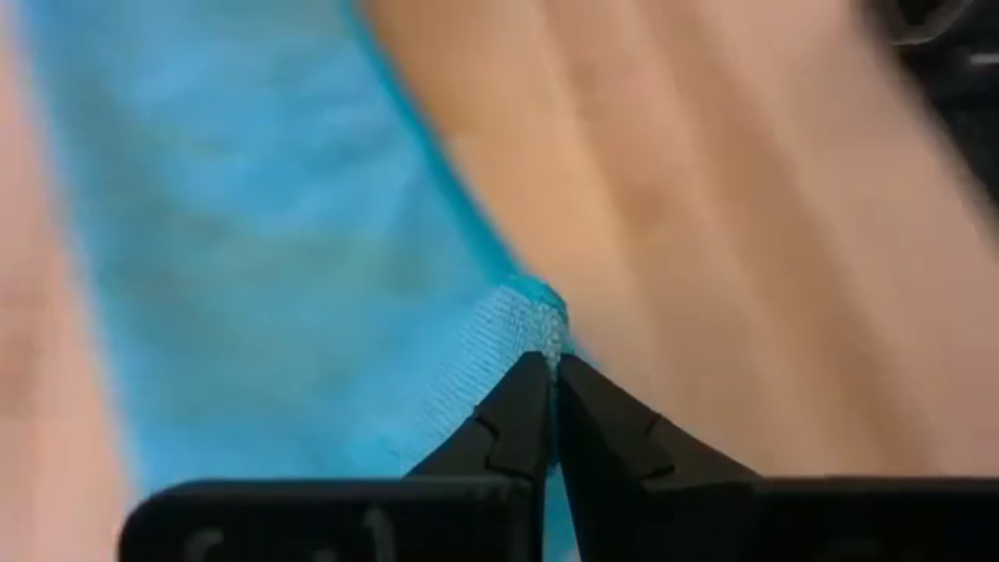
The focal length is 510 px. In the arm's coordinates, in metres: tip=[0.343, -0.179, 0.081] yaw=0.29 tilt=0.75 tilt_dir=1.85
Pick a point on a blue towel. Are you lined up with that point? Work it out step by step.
Blue towel: at (320, 306)
Where the gripper would land if it went straight down: (531, 420)
Gap right in the image ≈ -0.079 m
Gap up in the image ≈ 0.041 m
Image right, in the arm's axes = (cos(yaw), sin(yaw)) = (cos(0.29), sin(0.29)) = (0.958, 0.286)
Image up, in the arm's axes = (-sin(yaw), cos(yaw)) = (-0.286, 0.958)
Move = gap right × image right + gap up × image up = -0.079 × (0.958, 0.286) + 0.041 × (-0.286, 0.958) = (-0.087, 0.017) m
Goal = tip + move = (0.343, -0.179) + (-0.087, 0.017) = (0.256, -0.162) m
Distance to move = √((-0.087)² + 0.017²) = 0.089 m
Lined up (within 0.02 m)? 0.089 ≥ 0.02, so no
